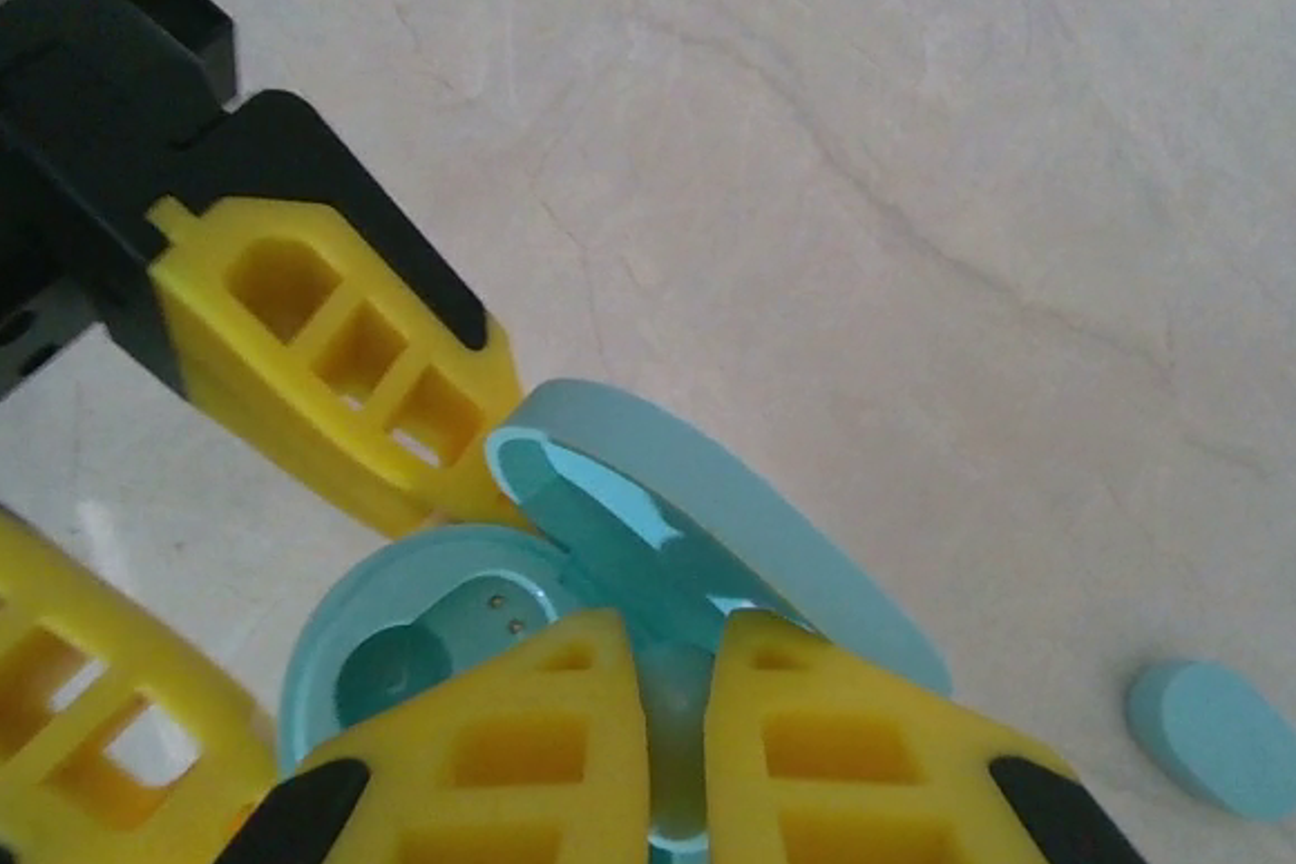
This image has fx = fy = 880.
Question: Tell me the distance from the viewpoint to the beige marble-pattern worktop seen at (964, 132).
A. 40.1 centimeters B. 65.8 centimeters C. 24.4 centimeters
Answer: A

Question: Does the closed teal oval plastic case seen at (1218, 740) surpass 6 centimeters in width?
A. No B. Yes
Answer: A

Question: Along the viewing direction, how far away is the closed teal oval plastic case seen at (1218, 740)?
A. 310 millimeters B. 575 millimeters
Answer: A

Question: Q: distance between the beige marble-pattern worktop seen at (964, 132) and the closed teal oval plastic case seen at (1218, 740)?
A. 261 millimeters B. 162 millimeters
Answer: A

